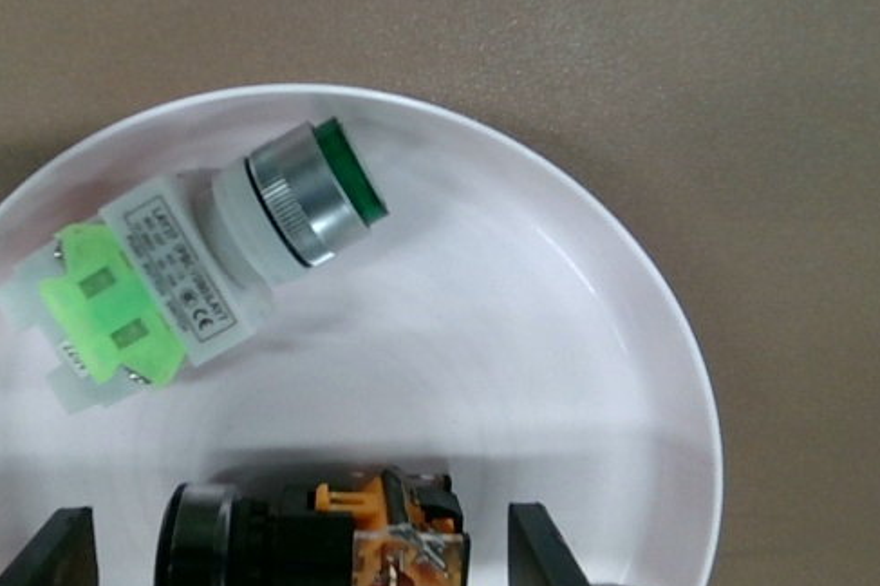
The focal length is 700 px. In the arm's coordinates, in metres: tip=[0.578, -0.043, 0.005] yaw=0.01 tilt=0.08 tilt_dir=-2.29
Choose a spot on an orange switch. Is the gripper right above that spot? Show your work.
Orange switch: at (315, 579)
Where the gripper would land: (301, 518)
Error right in the picture ≈ 0.004 m
Error up in the picture ≈ -0.005 m
Picture right, in the arm's axes = (cos(yaw), sin(yaw)) = (cos(0.01), sin(0.01)) = (1.000, 0.010)
Picture up, in the arm's axes = (-sin(yaw), cos(yaw)) = (-0.010, 1.000)
Move = error right * picture right + error up * picture up = 0.004 * (1.000, 0.010) + (-0.005) * (-0.010, 1.000) = (0.004, -0.005) m
Target = tip + move = (0.578, -0.043) + (0.004, -0.005) = (0.582, -0.048) m
Length of the move = sqrt(0.004^2 + (-0.005)^2) = 0.006 m
Lined up (within 0.02 m)? 0.006 < 0.02, so yes
